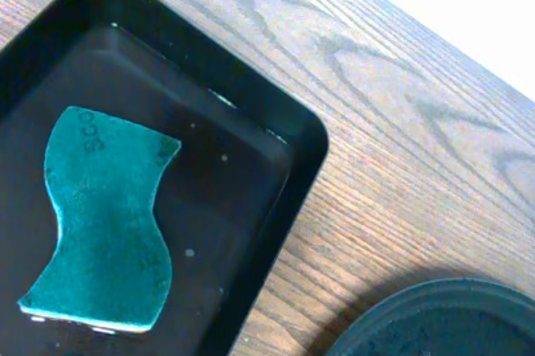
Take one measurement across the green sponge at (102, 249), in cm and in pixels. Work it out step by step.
True size ≈ 11.5 cm
Edge pixels: (89, 325), (125, 119)
Size in pixels = √((125 - 89)² + (325 - 119)²) = 209 px
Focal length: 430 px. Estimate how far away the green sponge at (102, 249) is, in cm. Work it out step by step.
Distance = focal length × true size / size in pixels = 430 × 11.5 / 209 = 23.7 cm
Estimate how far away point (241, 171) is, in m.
0.300
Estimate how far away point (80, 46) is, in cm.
27.9
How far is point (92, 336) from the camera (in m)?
0.239
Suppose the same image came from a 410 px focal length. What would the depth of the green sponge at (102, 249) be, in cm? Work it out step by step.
Distance = focal length × true size / size in pixels = 410 × 11.5 / 209 = 22.6 cm
